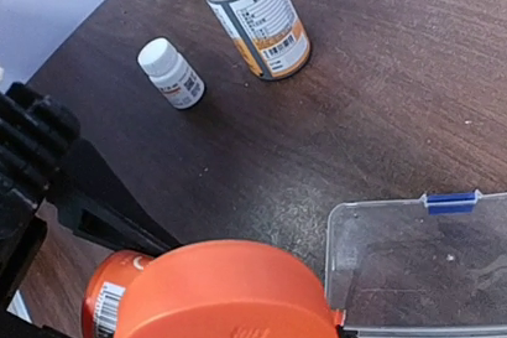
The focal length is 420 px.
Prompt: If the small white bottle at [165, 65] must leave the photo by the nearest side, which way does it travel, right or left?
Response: left

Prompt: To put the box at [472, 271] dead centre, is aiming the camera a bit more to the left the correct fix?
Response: no

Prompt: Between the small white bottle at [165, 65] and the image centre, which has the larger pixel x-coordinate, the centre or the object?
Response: the centre

